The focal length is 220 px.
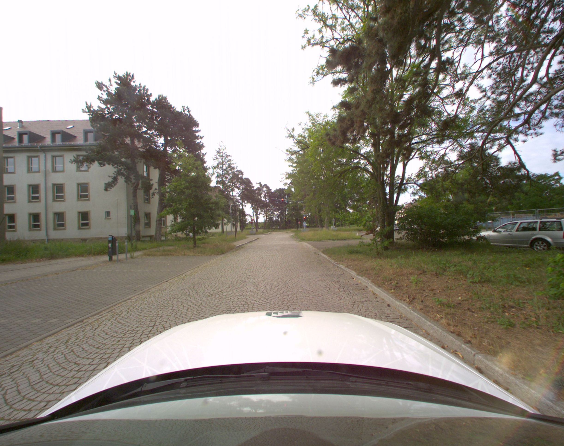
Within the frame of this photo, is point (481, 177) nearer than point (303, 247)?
Yes

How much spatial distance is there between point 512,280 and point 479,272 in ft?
2.43

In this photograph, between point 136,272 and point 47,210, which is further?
point 47,210

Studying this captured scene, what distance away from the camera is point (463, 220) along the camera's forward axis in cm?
1018

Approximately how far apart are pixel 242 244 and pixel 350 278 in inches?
652

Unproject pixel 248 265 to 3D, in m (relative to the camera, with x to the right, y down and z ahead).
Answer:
(-1.42, 1.77, 9.44)

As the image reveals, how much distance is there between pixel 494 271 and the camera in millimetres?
4710

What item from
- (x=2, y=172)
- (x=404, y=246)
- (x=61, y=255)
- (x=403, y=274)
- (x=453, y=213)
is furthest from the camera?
(x=2, y=172)

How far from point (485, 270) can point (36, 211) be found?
4104cm

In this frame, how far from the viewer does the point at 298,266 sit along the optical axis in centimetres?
897

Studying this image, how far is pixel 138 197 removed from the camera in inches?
1163

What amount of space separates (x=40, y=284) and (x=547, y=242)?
18.6 m

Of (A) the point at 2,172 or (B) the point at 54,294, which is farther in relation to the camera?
(A) the point at 2,172

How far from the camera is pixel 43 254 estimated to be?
41.4 ft

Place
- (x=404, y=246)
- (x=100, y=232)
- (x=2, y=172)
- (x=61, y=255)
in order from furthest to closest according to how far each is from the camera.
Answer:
1. (x=100, y=232)
2. (x=2, y=172)
3. (x=61, y=255)
4. (x=404, y=246)

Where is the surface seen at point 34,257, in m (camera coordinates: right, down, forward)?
(-13.66, 1.85, 12.21)

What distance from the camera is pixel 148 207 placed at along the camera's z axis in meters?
31.7

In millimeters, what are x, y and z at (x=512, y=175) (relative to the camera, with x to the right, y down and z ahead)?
(8293, -1674, 8134)

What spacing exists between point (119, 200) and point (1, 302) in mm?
25697

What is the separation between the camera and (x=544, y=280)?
138 inches

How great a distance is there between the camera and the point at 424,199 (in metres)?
12.6

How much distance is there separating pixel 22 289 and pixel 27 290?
0.39 m

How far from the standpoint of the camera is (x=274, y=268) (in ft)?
28.1
